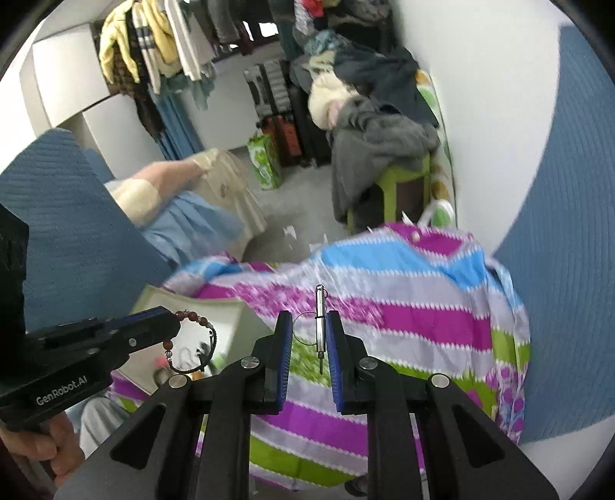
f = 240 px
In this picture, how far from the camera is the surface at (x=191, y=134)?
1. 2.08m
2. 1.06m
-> 1. 2.08m
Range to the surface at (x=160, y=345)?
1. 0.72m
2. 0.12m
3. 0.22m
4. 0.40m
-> 4. 0.40m
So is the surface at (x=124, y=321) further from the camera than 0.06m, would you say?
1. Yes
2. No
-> 1. Yes
